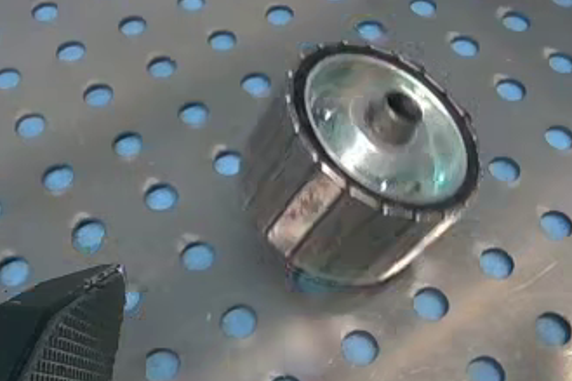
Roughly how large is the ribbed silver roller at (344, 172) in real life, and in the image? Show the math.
Actual span ~ 4.0 cm
Endpoints: (272, 245), (434, 82)
Span in the image = sqrt((434 - 272)**2 + (245 - 82)**2) = 230 px
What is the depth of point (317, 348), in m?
0.12
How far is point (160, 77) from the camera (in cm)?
15.7
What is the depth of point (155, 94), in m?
0.15
